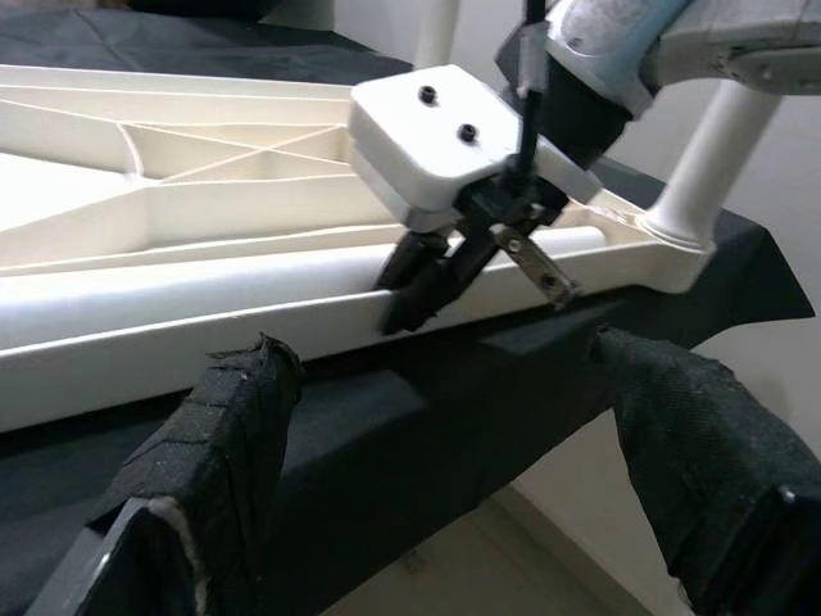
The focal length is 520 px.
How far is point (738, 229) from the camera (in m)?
0.490
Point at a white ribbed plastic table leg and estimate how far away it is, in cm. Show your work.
Pixel: (683, 217)
Edges: (686, 150), (738, 175)
Size in the image = √((738 − 686)² + (175 − 150)²) = 58 px
Physical size ≈ 4.3 cm
Distance = focal length × physical size / size in the image = 520 × 4.3 / 58 = 38.6 cm
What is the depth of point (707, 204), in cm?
38.2
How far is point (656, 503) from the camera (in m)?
0.081
